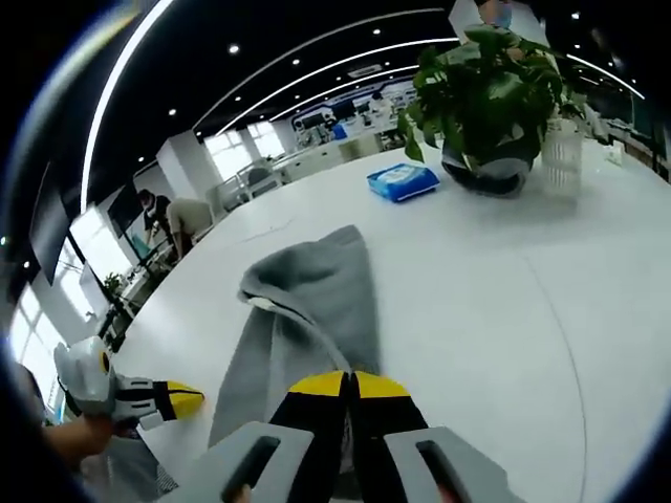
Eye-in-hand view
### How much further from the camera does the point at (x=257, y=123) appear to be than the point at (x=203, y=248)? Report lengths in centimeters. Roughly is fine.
434

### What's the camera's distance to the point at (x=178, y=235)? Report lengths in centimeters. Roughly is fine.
167

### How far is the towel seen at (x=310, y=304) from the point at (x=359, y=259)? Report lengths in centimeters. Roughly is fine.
9

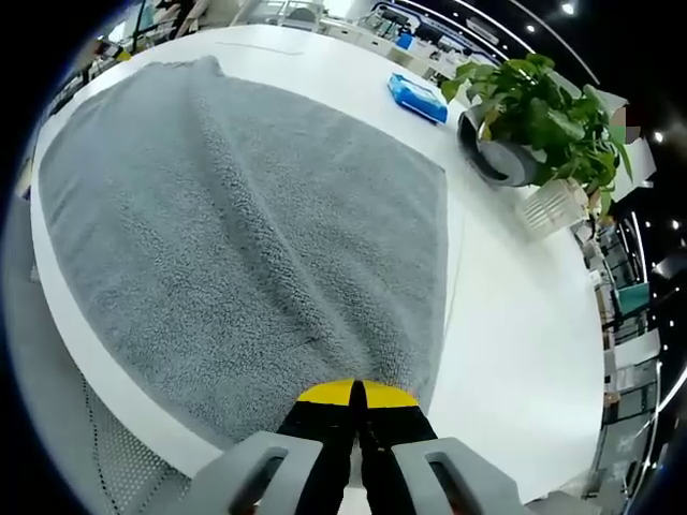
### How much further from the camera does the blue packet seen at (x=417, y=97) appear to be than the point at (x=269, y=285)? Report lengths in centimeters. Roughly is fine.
20

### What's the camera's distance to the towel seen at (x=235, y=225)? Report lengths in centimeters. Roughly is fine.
12

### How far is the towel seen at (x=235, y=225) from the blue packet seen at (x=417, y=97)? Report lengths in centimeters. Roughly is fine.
41

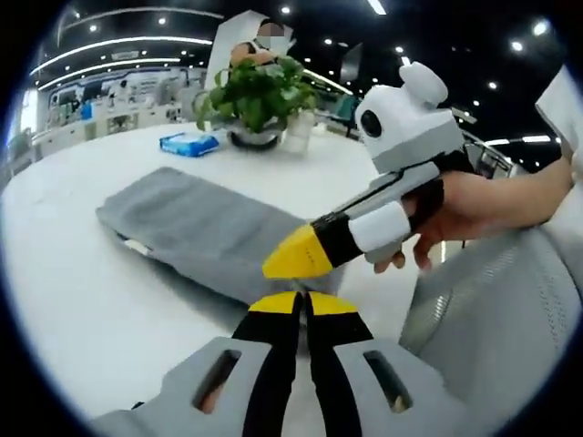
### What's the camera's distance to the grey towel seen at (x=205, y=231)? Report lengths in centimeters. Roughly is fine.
21

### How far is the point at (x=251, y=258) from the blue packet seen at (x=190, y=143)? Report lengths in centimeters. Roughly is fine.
40

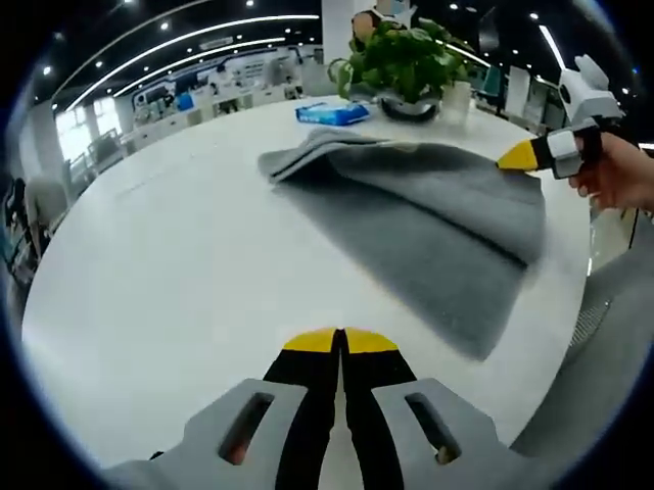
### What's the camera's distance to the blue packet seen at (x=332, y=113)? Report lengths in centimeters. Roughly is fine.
45

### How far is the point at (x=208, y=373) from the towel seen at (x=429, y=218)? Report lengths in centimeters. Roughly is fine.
22

